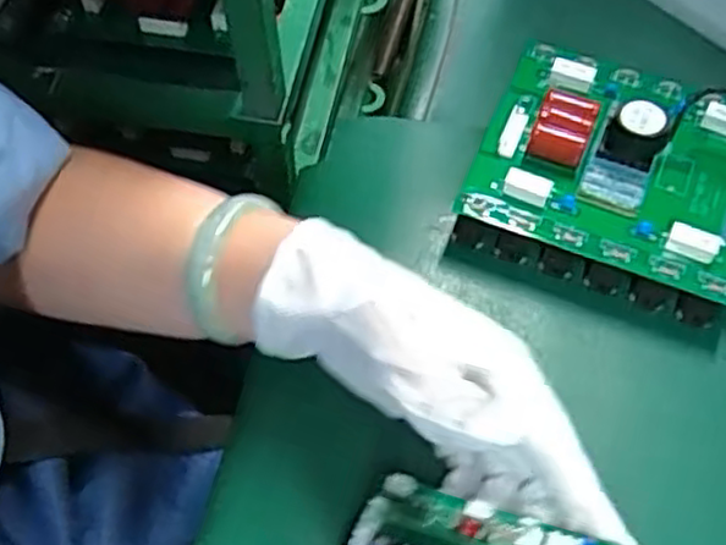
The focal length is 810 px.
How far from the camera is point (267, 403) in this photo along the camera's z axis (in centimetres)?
37.5

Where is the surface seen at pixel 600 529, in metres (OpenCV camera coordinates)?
(0.085, 0.093, 0.294)

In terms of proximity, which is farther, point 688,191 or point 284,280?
point 688,191

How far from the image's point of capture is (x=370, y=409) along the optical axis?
0.359 metres

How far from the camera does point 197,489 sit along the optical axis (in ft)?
1.606

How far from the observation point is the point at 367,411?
359 millimetres

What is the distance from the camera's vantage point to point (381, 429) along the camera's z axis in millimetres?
357

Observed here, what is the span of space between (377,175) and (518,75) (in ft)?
0.305

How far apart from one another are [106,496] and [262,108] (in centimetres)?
23.2

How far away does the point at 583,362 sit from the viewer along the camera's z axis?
400mm

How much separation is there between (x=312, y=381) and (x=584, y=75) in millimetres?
215

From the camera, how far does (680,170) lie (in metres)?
0.413

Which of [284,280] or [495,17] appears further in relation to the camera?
[495,17]

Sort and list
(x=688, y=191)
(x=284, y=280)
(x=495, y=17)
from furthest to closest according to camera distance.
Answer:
(x=495, y=17) → (x=688, y=191) → (x=284, y=280)

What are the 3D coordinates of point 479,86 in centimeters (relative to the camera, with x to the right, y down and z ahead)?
(6.5, -10.4, 46.6)

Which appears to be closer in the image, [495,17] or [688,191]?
[688,191]

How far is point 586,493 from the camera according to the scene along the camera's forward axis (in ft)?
0.964

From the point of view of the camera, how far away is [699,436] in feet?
1.245

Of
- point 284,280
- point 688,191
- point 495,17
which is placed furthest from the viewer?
point 495,17

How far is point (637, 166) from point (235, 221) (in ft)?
0.642

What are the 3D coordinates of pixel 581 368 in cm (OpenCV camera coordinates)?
(10.5, 4.7, 39.9)

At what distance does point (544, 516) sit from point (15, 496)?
0.277 m

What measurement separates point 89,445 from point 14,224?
0.141m
